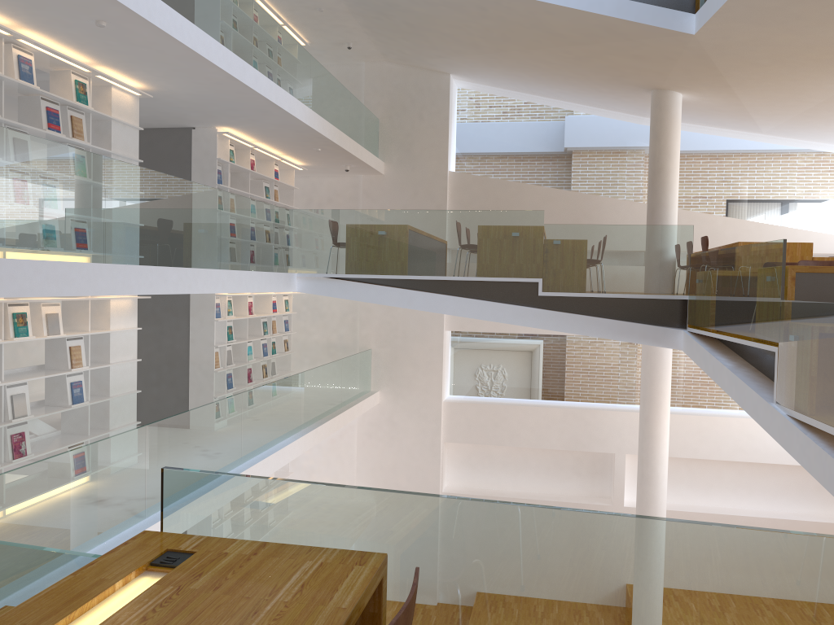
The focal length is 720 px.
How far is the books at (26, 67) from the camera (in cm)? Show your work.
Edge pixels: (17, 54), (34, 84)
Actual size ~ 27.6 cm
Size in the image = sqrt((34 - 17)**2 + (84 - 54)**2) = 34 px
Depth = focal length * actual size / size in the image = 720 * 27.6 / 34 = 584.5 cm
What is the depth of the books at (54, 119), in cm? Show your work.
Edge pixels: (46, 106), (60, 132)
Actual size ~ 26.0 cm
Size in the image = sqrt((60 - 46)**2 + (132 - 106)**2) = 30 px
Depth = focal length * actual size / size in the image = 720 * 26.0 / 30 = 624.0 cm
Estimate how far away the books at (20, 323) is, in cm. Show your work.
Edge pixels: (19, 312), (21, 337)
Actual size ~ 20.3 cm
Size in the image = sqrt((21 - 19)**2 + (337 - 312)**2) = 25 px
Depth = focal length * actual size / size in the image = 720 * 20.3 / 25 = 584.6 cm
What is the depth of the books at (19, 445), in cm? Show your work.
Edge pixels: (17, 432), (20, 458)
Actual size ~ 21.1 cm
Size in the image = sqrt((20 - 17)**2 + (458 - 432)**2) = 26 px
Depth = focal length * actual size / size in the image = 720 * 21.1 / 26 = 584.3 cm
